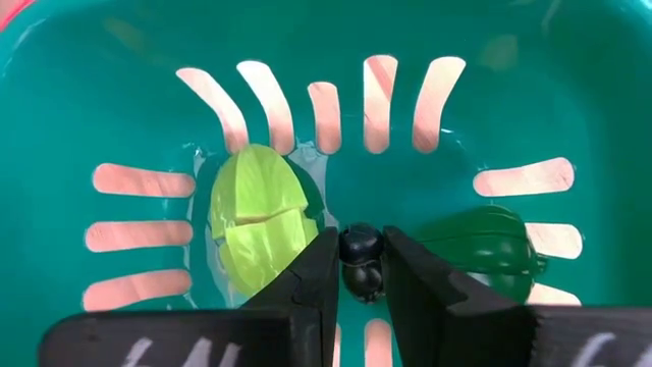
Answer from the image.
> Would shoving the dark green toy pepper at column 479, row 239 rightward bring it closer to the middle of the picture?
no
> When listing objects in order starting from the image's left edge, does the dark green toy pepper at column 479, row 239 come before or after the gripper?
after
